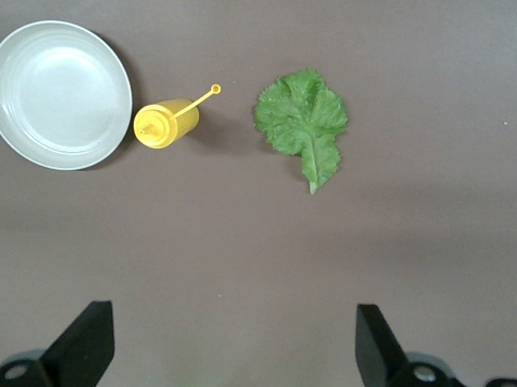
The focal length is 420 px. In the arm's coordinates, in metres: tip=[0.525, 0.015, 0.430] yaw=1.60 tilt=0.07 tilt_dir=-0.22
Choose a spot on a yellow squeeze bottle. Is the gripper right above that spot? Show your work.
Yellow squeeze bottle: pixel (168, 121)
Spot straight below the gripper: (260, 148)
Error right in the picture: about -0.092 m
Error up in the picture: about 0.053 m
Picture right, in the arm's axes = (cos(yaw), sin(yaw)) = (cos(1.60), sin(1.60)) = (-0.029, 1.000)
Picture up, in the arm's axes = (-sin(yaw), cos(yaw)) = (-1.000, -0.029)
Move = error right * picture right + error up * picture up = -0.092 * (-0.029, 1.000) + 0.053 * (-1.000, -0.029) = (-0.050, -0.094) m
Target = tip + move = (0.525, 0.015) + (-0.050, -0.094) = (0.475, -0.079) m
Length of the move = sqrt((-0.050)^2 + (-0.094)^2) = 0.106 m
Lined up (within 0.02 m)? 0.106 >= 0.02, so no
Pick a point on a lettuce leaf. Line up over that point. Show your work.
Lettuce leaf: pixel (303, 121)
Spot straight below the gripper: (260, 148)
Error right in the picture: about 0.058 m
Error up in the picture: about 0.039 m
Picture right, in the arm's axes = (cos(yaw), sin(yaw)) = (cos(1.60), sin(1.60)) = (-0.029, 1.000)
Picture up, in the arm's axes = (-sin(yaw), cos(yaw)) = (-1.000, -0.029)
Move = error right * picture right + error up * picture up = 0.058 * (-0.029, 1.000) + 0.039 * (-1.000, -0.029) = (-0.041, 0.057) m
Target = tip + move = (0.525, 0.015) + (-0.041, 0.057) = (0.484, 0.072) m
Length of the move = sqrt((-0.041)^2 + 0.057^2) = 0.070 m
Lined up already (within 0.02 m)? 0.070 >= 0.02, so no
